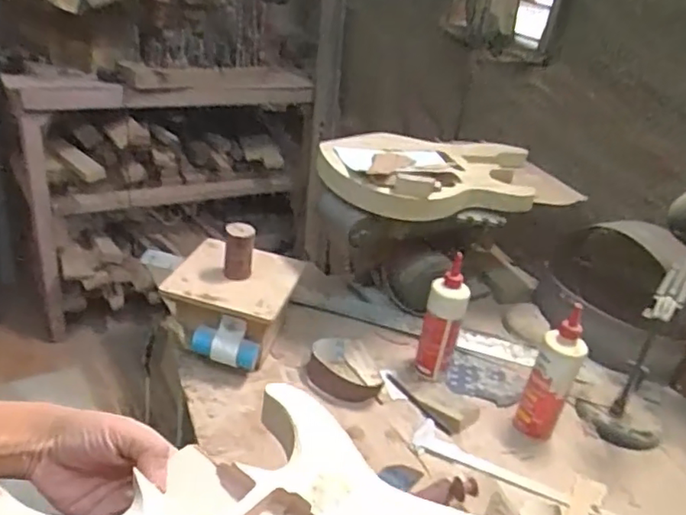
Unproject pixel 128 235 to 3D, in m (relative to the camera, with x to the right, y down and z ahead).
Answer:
(-0.740, -0.075, 2.043)

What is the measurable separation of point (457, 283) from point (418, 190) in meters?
0.169

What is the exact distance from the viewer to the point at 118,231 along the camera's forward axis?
6.646 ft

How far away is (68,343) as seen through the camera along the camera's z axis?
2.033 metres

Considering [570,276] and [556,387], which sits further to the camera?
[570,276]

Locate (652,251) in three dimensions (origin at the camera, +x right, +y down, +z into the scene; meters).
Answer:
(0.626, -0.013, 1.195)

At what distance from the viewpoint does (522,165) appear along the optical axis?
4.296ft

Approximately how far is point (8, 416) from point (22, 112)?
4.710 feet

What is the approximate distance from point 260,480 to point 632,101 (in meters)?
1.216

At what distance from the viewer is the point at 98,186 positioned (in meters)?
1.764

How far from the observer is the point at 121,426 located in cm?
45.6

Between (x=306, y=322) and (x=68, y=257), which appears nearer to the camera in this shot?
(x=306, y=322)

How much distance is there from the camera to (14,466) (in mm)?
446

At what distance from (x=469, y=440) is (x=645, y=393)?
0.389m

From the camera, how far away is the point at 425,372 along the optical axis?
3.454ft

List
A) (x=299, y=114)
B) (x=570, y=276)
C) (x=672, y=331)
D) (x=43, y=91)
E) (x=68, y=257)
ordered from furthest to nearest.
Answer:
(x=299, y=114)
(x=68, y=257)
(x=43, y=91)
(x=570, y=276)
(x=672, y=331)

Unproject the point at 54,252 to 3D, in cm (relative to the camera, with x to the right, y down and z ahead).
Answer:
(-87.9, -1.5, 180.4)

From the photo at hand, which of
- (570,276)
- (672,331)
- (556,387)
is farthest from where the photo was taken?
(570,276)

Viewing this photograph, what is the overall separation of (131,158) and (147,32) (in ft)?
1.270

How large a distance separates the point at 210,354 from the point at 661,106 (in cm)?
104.7

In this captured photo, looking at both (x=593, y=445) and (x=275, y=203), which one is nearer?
(x=593, y=445)

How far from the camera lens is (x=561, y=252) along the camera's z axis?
4.576 ft

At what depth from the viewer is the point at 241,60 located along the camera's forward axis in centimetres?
188.8
